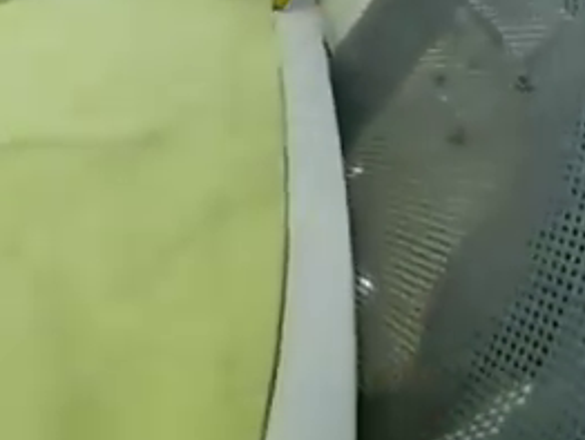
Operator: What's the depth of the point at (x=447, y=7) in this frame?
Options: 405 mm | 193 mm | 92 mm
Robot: 193 mm
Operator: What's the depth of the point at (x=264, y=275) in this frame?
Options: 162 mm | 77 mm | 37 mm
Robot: 162 mm
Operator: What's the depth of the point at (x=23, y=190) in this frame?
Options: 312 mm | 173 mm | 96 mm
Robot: 173 mm
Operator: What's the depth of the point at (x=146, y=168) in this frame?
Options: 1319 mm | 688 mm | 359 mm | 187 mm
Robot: 187 mm
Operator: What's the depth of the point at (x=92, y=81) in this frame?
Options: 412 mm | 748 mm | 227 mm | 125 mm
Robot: 227 mm
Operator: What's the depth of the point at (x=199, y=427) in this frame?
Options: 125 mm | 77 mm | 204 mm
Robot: 125 mm
